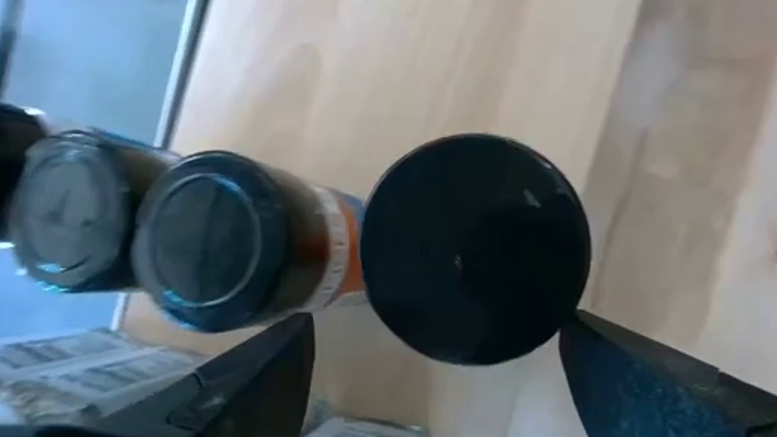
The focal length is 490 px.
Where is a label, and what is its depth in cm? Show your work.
Pixel: (341, 290)
Edge pixels: (333, 304), (343, 194)
Apparent size = sqrt((343 - 333)^2 + (304 - 194)^2) = 110 px
Actual size ≈ 3.4 cm
Depth = focal length * actual size / apparent size = 490 * 3.4 / 110 = 15.1 cm
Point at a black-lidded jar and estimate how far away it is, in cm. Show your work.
Pixel: (92, 172)
Edge pixels: (60, 290), (108, 135)
Apparent size = sqrt((108 - 60)^2 + (290 - 135)^2) = 162 px
Actual size ≈ 4.3 cm
Depth = focal length * actual size / apparent size = 490 * 4.3 / 162 = 13.0 cm
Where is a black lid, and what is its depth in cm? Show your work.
Pixel: (473, 226)
Edge pixels: (360, 249), (589, 249)
Apparent size = 589 - 360 = 229 px
Actual size ≈ 4.3 cm
Depth = focal length * actual size / apparent size = 490 * 4.3 / 229 = 9.2 cm
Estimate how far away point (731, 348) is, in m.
0.210
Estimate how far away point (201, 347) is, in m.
0.237
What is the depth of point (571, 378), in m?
0.100
